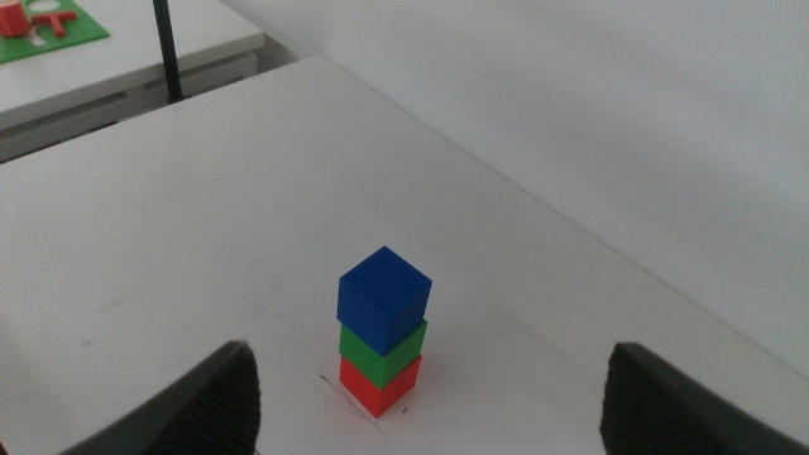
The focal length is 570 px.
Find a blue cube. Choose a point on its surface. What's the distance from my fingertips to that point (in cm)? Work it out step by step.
Where the fingertips would meet: pixel (431, 384), depth ≈ 11.9 cm
Blue cube: pixel (383, 296), depth ≈ 40.8 cm
Ahead = object depth − fingertip depth = 40.8 − 11.9 = 28.9 cm
Right of the fingertips ≈ -1.6 cm
Down from the fingertips ≈ 1.5 cm
Total distance = √(ahead² + right² + down²) = √(28.9² + (-1.6)² + 1.5²) = 29.0 cm
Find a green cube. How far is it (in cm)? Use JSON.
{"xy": [381, 367], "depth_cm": 44.3}
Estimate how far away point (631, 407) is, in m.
0.106
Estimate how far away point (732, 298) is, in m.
0.622
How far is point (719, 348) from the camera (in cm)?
60.8
